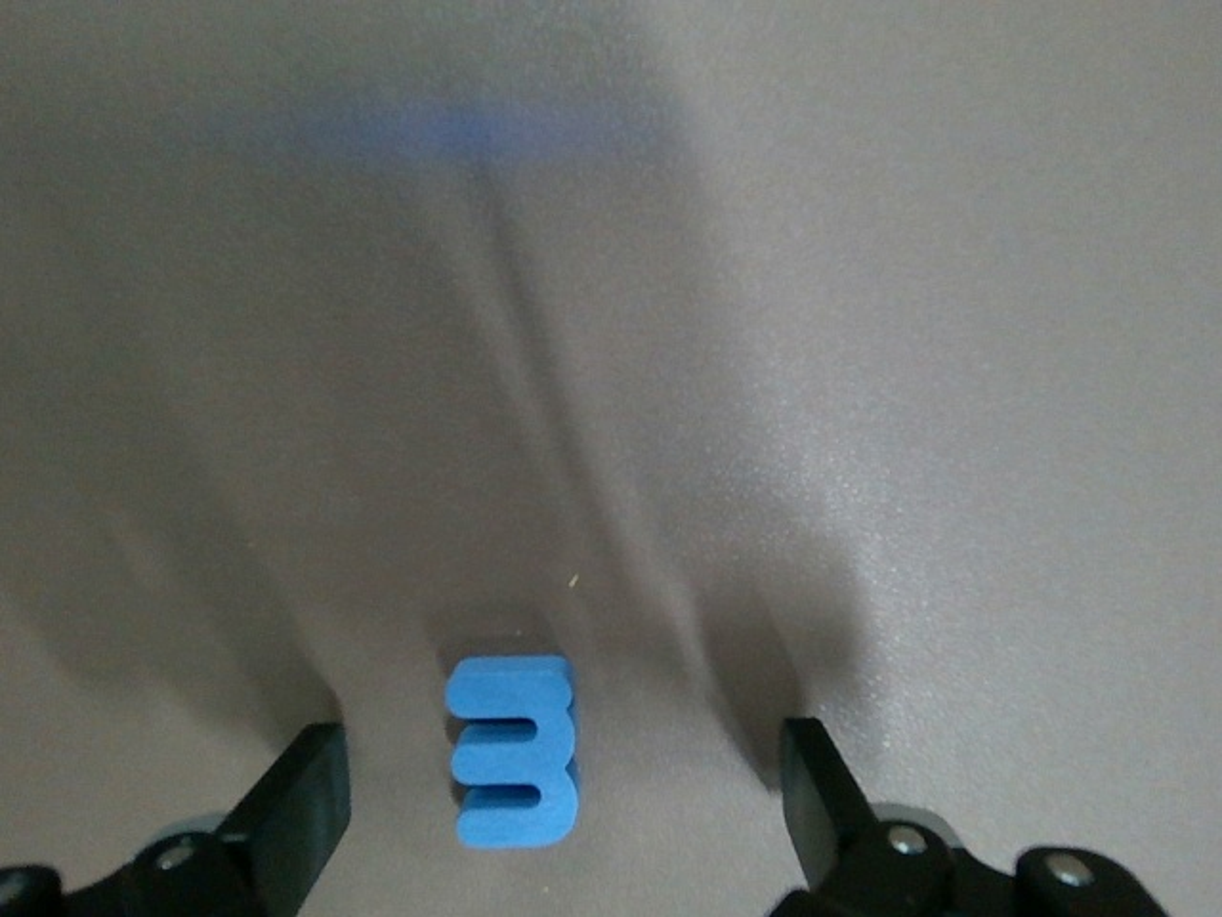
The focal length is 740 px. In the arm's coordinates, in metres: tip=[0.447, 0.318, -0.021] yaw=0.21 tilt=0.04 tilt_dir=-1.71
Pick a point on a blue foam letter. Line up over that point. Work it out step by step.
Blue foam letter: pixel (512, 749)
Where the gripper would land: (566, 730)
Offset right in the image ≈ -0.010 m
Offset up in the image ≈ 0.008 m, after correcting for the viewing angle (in raw pixels, the point is below the landing spot)
Image right, in the arm's axes = (cos(yaw), sin(yaw)) = (cos(0.21), sin(0.21)) = (0.978, 0.208)
Image up, in the arm's axes = (-sin(yaw), cos(yaw)) = (-0.208, 0.978)
Move = offset right × image right + offset up × image up = -0.010 × (0.978, 0.208) + 0.008 × (-0.208, 0.978) = (-0.011, 0.006) m
Goal = tip + move = (0.447, 0.318) + (-0.011, 0.006) = (0.436, 0.324) m
Distance to move = √((-0.011)² + 0.006²) = 0.013 m
Already lined up (within 0.02 m)? 0.013 < 0.02, so yes
